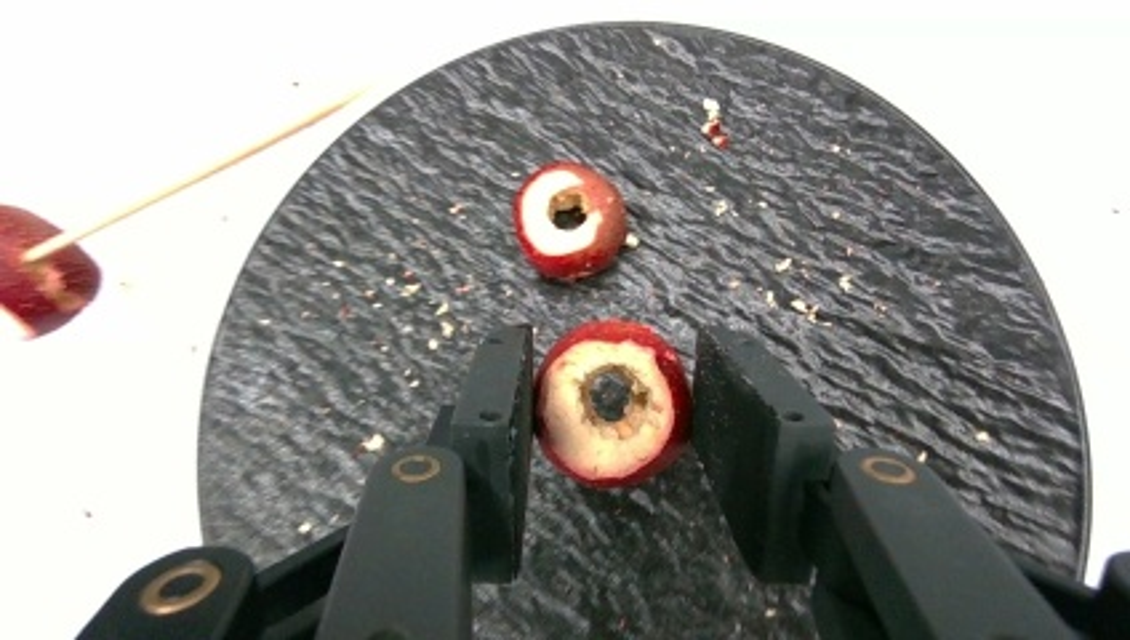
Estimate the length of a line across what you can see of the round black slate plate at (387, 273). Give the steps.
Real size ~ 20.0 cm
Opposite edges: (234, 290), (1045, 301)
Size in the image = sqrt((1045 - 234)**2 + (301 - 290)**2) = 811 px
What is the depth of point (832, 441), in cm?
7.0
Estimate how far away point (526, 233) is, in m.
0.144
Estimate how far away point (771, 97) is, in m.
0.146
